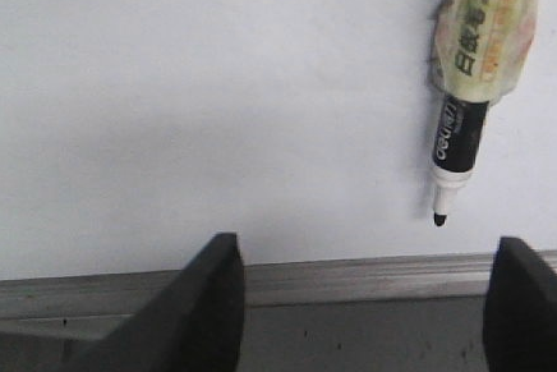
From the TCP, which is closer: the whiteboard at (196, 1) or the marker?
the marker
